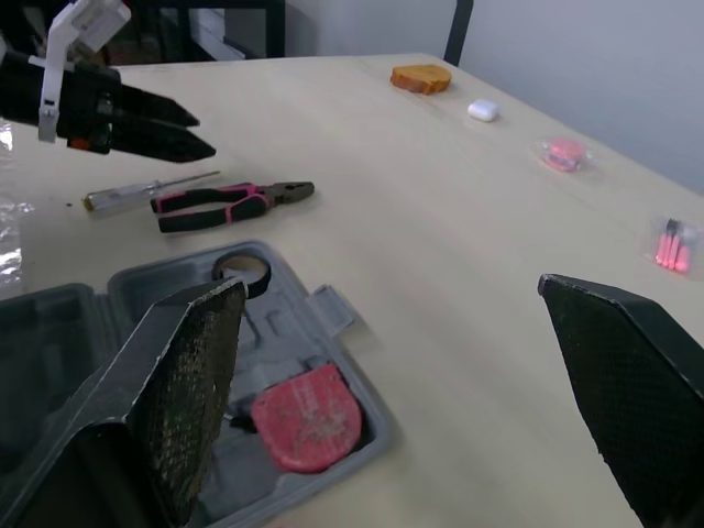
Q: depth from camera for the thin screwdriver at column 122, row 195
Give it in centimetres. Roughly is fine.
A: It's roughly 40 centimetres from the lens.
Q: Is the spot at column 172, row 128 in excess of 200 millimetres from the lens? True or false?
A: True.
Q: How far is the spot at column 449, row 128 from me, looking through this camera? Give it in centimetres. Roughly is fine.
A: Its depth is about 64 centimetres.
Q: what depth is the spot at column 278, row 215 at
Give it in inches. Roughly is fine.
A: Estimated at 16 inches.
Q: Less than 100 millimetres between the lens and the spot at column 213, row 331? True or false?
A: True.
